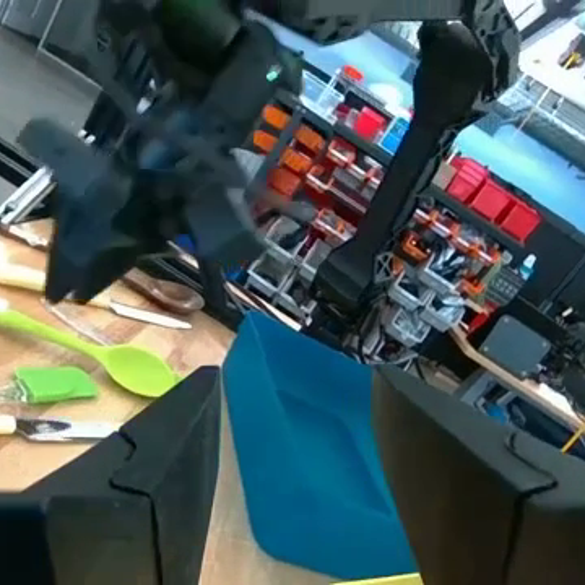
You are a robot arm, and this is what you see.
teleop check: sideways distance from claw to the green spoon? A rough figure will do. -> left: 0.10 m
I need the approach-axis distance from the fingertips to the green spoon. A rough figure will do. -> ~0.31 m
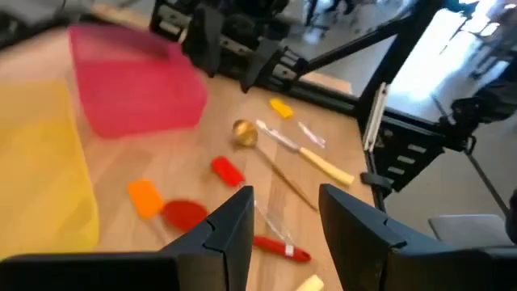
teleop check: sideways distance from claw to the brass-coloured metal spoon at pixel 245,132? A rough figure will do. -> left: 0.04 m
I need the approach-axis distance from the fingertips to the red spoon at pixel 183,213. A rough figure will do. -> ~0.19 m
